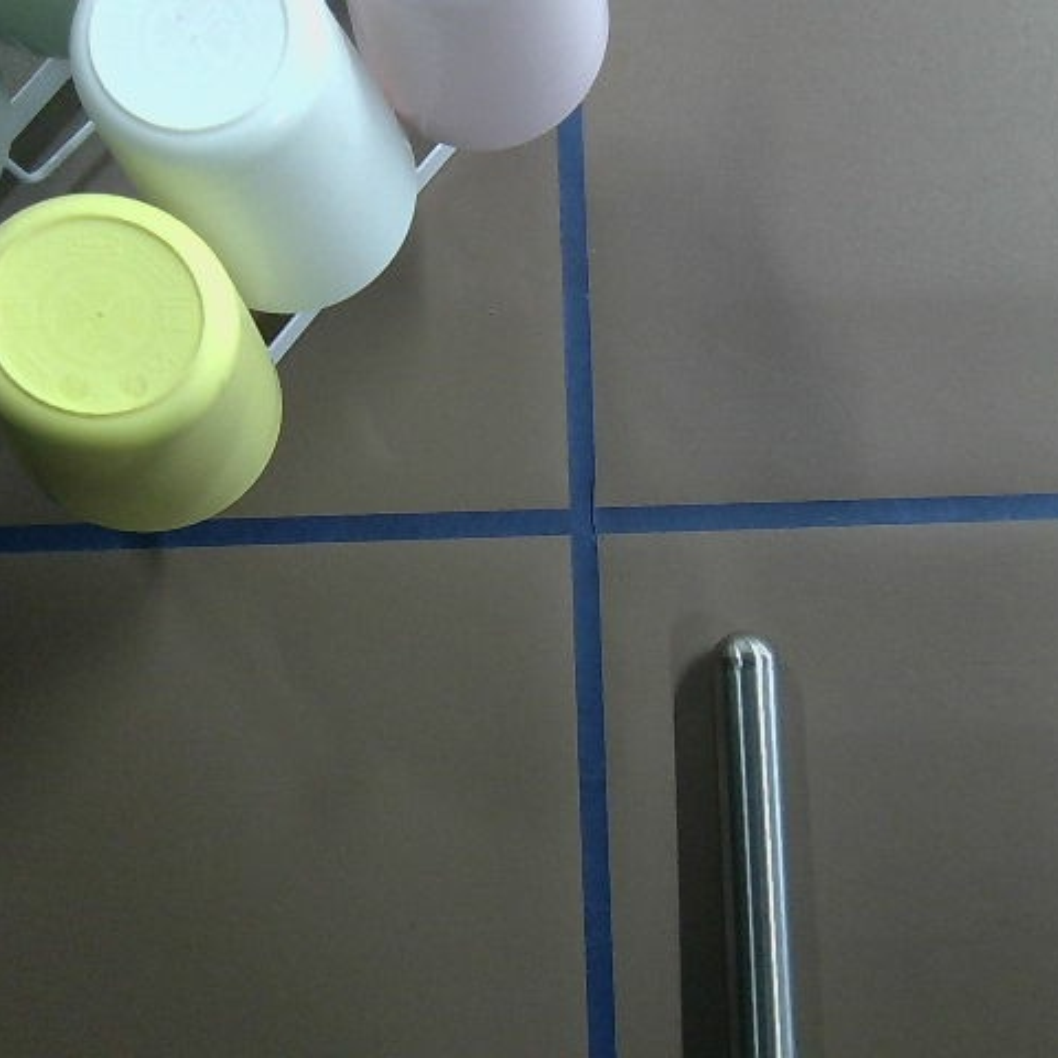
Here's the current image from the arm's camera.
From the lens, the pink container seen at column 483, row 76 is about 27 cm away.
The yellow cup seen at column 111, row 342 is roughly 6 cm across.
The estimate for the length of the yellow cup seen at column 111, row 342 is 9 cm.
